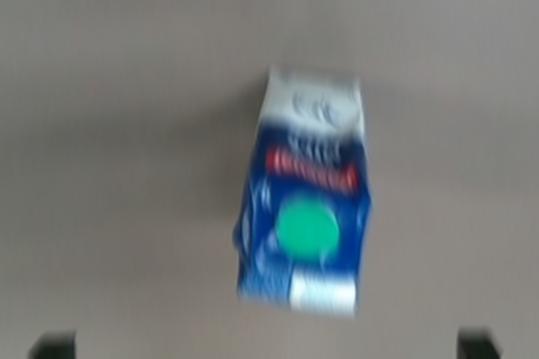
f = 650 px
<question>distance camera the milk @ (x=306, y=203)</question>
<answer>The camera is 35 centimeters from the milk @ (x=306, y=203).</answer>
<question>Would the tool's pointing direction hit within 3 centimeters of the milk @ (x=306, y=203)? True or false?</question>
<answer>True.</answer>
